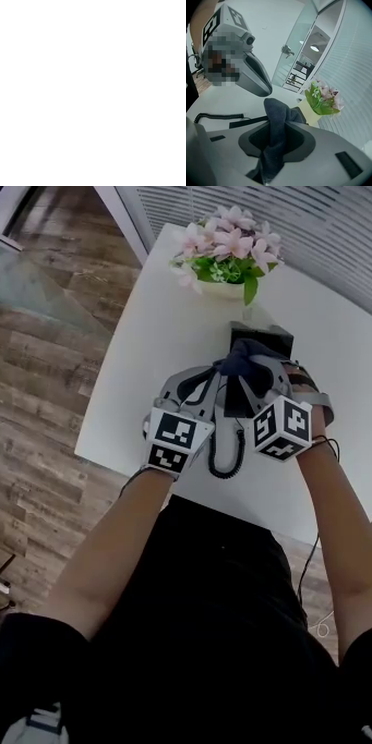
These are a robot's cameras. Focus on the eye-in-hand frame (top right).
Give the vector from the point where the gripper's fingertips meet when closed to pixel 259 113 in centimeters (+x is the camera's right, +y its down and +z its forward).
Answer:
(-6.1, 2.3, 8.5)

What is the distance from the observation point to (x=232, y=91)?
20.1cm

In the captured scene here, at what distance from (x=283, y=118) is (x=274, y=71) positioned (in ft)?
1.760

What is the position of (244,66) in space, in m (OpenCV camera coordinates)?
(-0.053, -0.041, 0.071)

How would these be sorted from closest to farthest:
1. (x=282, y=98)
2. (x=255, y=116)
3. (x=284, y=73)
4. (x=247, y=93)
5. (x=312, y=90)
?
(x=255, y=116) → (x=312, y=90) → (x=247, y=93) → (x=282, y=98) → (x=284, y=73)

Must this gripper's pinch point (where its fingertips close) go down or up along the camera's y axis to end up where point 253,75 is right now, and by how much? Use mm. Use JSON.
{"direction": "up", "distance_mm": 81}

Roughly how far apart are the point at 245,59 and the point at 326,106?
278 millimetres

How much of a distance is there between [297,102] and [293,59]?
4.155 ft

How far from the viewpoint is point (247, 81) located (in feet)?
0.251

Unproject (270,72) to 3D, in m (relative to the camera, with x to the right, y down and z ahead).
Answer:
(-0.090, -0.219, 0.558)

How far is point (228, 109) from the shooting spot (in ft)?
0.474

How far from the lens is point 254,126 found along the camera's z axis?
0.238 feet

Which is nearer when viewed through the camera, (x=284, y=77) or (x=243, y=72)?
(x=243, y=72)

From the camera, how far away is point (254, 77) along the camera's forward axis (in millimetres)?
82

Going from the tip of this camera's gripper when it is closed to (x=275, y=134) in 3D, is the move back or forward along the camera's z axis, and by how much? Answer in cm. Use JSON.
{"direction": "back", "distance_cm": 2.7}

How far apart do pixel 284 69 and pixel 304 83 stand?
1.253 metres

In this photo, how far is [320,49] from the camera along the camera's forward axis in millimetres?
2174

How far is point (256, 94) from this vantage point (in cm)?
9.9

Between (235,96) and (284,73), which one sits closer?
(235,96)

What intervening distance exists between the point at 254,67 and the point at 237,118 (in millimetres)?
160

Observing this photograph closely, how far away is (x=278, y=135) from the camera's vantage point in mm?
78

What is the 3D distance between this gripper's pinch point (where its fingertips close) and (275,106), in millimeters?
26

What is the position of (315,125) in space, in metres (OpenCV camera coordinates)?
(0.202, 0.177, 0.242)

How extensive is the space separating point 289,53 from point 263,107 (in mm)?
543

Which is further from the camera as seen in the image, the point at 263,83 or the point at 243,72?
the point at 263,83

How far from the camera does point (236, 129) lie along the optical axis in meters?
0.055

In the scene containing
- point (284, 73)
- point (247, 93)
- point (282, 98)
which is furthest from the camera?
point (284, 73)
